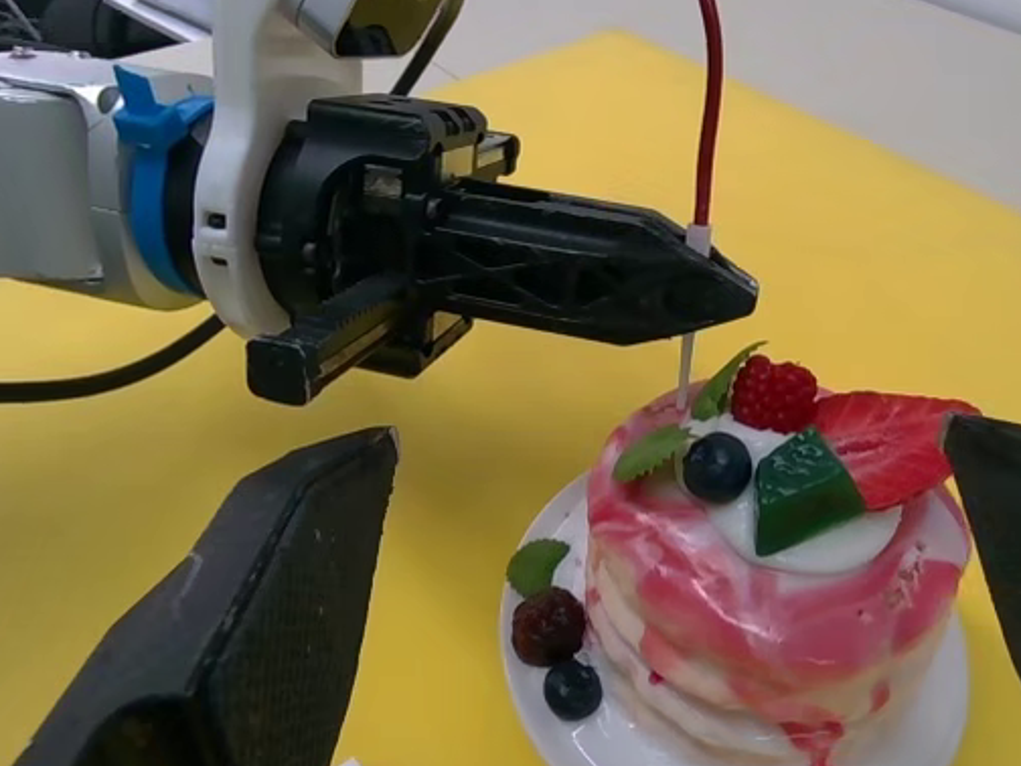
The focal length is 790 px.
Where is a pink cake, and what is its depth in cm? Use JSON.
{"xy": [778, 659], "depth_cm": 15.7}
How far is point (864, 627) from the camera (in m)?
0.159
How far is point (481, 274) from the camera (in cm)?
17.1
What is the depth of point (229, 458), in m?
0.262
